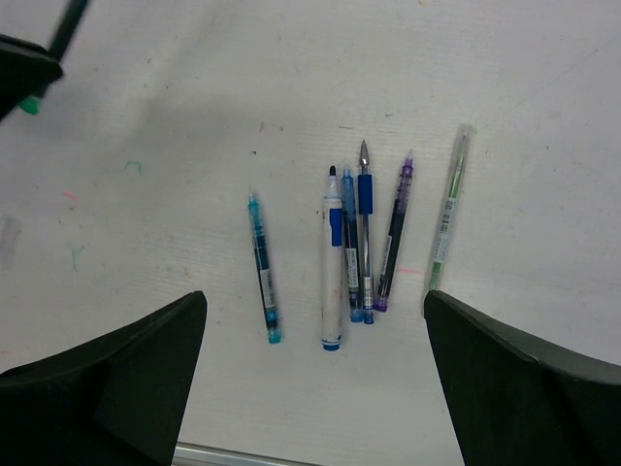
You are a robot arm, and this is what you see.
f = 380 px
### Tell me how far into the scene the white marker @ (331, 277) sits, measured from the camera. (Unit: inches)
11.3 in.

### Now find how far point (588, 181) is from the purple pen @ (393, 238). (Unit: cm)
14.7 cm.

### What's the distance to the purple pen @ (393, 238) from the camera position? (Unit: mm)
283 mm.

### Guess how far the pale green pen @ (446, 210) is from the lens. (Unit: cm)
27.7 cm.

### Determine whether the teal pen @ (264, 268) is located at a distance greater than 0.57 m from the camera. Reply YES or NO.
NO.

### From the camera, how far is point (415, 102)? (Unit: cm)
27.8 cm.

